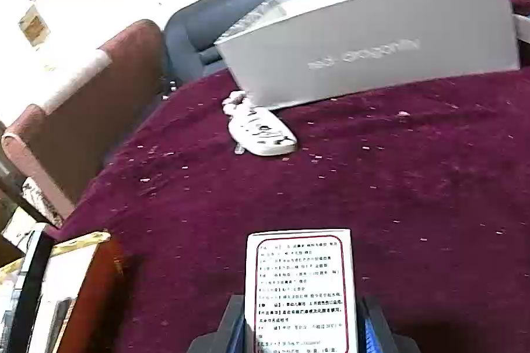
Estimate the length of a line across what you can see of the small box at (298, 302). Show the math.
Real size ≈ 3.5 cm
Opposite edges: (244, 305), (356, 300)
Apparent size = √((356 - 244)² + (305 - 300)²) = 112 px
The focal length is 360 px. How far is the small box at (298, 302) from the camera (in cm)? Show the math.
Distance = focal length × real size / apparent size = 360 × 3.5 / 112 = 11.2 cm
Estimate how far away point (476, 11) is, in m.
0.238
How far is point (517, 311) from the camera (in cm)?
14.8
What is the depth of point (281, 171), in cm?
30.6
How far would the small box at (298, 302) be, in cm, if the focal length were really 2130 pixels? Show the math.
Distance = focal length × real size / apparent size = 2130 × 3.5 / 112 = 66.6 cm
